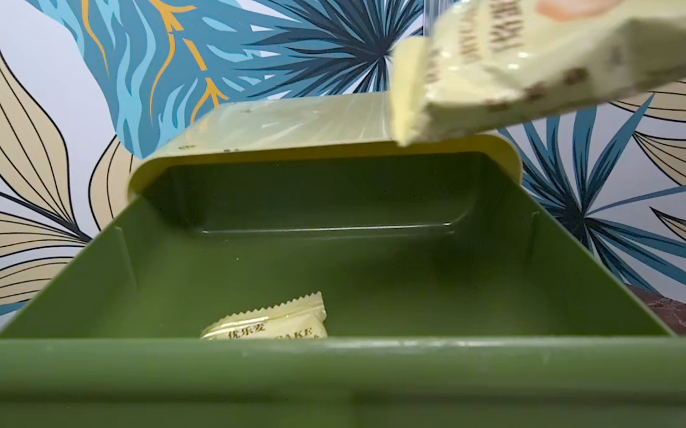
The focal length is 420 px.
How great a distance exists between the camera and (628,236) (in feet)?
1.958

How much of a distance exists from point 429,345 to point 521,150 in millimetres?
675

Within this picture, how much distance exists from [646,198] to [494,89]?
1.892ft

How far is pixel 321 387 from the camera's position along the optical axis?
0.267 feet

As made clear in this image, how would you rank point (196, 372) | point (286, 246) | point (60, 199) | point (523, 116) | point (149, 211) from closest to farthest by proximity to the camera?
1. point (196, 372)
2. point (523, 116)
3. point (149, 211)
4. point (286, 246)
5. point (60, 199)

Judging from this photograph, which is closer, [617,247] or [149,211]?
[149,211]

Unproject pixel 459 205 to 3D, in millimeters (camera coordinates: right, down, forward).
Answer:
(69, -4, 263)

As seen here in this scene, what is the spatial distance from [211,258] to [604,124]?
562mm

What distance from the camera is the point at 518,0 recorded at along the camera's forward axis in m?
0.122

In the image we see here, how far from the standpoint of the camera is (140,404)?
83mm

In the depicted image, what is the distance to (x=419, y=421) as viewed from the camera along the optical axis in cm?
8.6

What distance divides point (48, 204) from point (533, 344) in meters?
0.545

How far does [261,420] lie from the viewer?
0.278 feet

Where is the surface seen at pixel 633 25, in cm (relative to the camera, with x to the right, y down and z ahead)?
(6.0, -3.6, 9.7)

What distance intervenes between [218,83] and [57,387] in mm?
540

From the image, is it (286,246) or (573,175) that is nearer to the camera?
(286,246)

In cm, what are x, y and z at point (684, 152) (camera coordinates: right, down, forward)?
(39.4, -6.3, 53.5)

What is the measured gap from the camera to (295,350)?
81 millimetres

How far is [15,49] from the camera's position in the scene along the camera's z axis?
431 millimetres

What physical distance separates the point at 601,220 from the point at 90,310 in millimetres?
650

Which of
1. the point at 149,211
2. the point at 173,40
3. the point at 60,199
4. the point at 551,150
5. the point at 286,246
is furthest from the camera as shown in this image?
the point at 551,150

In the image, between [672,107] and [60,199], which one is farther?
[672,107]

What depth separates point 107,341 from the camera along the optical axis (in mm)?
82
